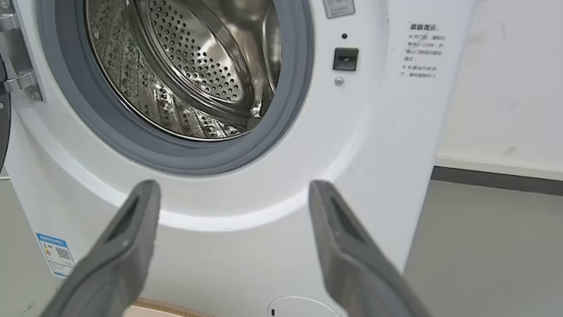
From where this photo was taken, how far away is the surface at (503, 143)?
A. 464.5 cm B. 98.7 cm C. 214.1 cm D. 1007.8 cm
Answer:
B
Checking: how far is the surface at (143, 120) from my camera right now?
A. 88.5 cm B. 57.0 cm
Answer:
B
Can you see whether the surface at (257, 8) or the surface at (187, 176) is farther from the camera?
A. the surface at (257, 8) B. the surface at (187, 176)
Answer:
A
What's the camera depth reading for the surface at (561, 189)?
A. 100.7 cm B. 218.3 cm
Answer:
A
Quick check: how far is the surface at (160, 8) from the surface at (561, 189)?
A. 103.6 cm B. 211.1 cm
Answer:
A
Is the surface at (160, 8) farther from the camera than the surface at (207, 252), or is it the other way around?
A. the surface at (160, 8) B. the surface at (207, 252)
Answer:
A
